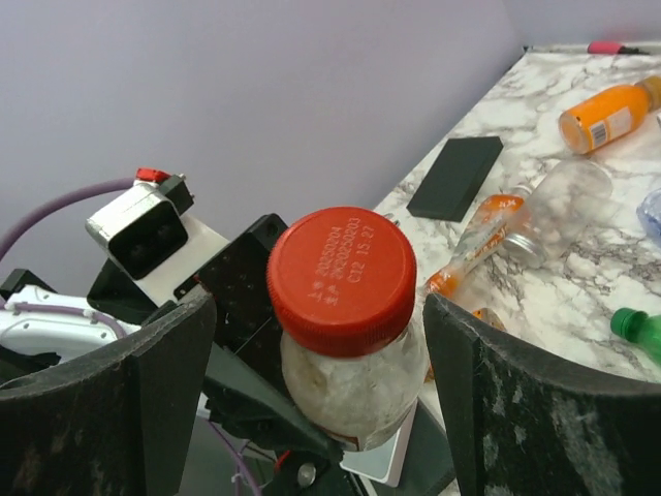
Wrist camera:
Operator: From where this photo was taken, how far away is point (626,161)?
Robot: 20.1 inches
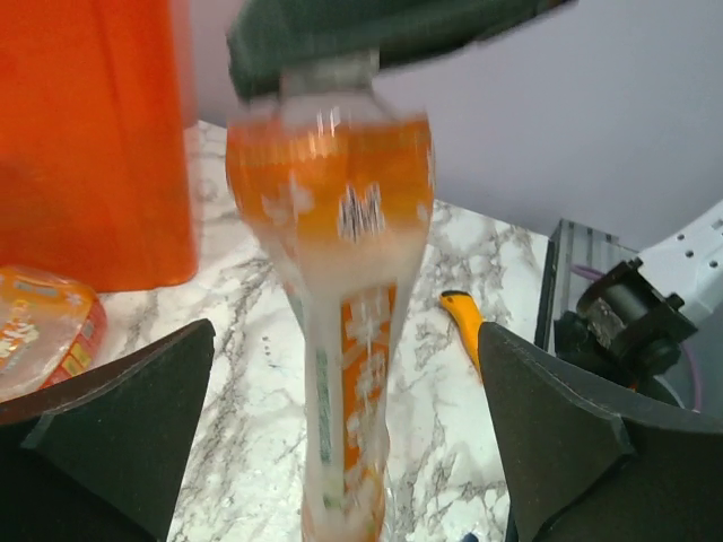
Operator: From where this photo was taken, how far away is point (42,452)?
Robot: 2.8 inches
